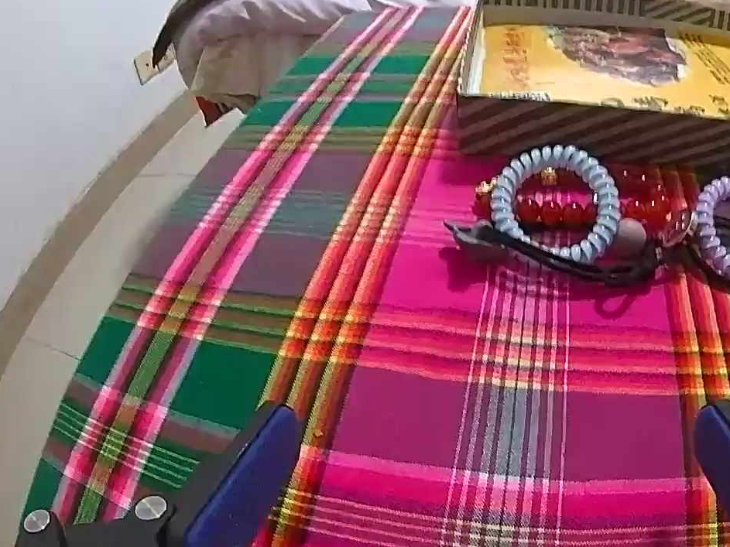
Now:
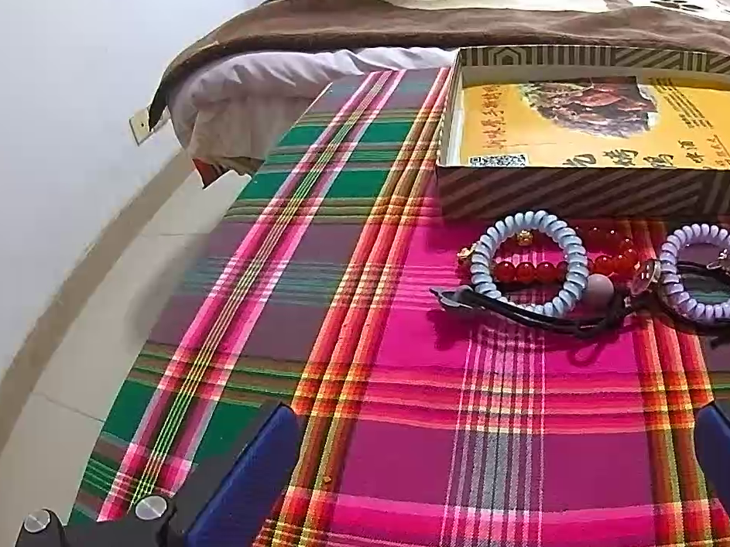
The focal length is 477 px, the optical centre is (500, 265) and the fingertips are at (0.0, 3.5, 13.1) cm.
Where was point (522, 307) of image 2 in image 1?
[546, 249]
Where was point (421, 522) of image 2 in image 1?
[425, 488]
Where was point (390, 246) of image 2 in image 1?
[401, 178]
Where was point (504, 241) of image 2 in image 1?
[529, 177]
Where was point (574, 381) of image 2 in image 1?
[601, 333]
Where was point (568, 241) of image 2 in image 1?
[599, 180]
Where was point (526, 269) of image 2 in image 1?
[551, 209]
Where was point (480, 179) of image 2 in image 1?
[502, 111]
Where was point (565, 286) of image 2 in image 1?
[595, 229]
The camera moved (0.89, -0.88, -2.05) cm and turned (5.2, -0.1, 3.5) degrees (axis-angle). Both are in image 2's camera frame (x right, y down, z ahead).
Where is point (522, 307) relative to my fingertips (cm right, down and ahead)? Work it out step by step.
In image 1: (546, 249)
Lens distortion: small
Corrected for the turn = (546, 249) rotated by (-5.2, 0.1, -3.5) degrees = (547, 289)
Parallax in x = 547 - 522 = 25 px
Pixels from centre = 547 - 500 = 47 px
Depth = (focal length * move right - pixels from centre * move ahead) / parallax = (477 * 0.89 - 47 * (-2.05)) / 25 = (424.53 - (-96.35)) / 25 = 520.88 / 25 = 20.8 cm
Right of the camera = (x - centre x) * depth / focal length = (522 - 500) * 20.8 / 477 = 1.0 cm
Down from the camera = (y - centre y) * depth / focal length = (307 - 265) * 20.8 / 477 = 1.8 cm
From the fingertips = (right, down, depth) - fingertips = (1.0, 1.8, 20.8) - (0.0, 3.5, 13.1) = (1.0, -1.7, 7.7) cm
If I closed now, would that point be between the fingertips? no
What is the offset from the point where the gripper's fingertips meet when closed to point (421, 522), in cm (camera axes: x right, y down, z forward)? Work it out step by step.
In image 1: (425, 488)
Lens distortion: too large to triangulate
Depth: about 14.1 cm
Right of the camera: about -2.6 cm
Down from the camera: about 8.6 cm
From the fingertips = (right, down, depth) - fingertips = (-2.6, 8.6, 14.1) - (0.0, 3.5, 13.1) = (-2.6, 5.1, 1.0) cm
If I closed now, would that point be between the fingertips? no
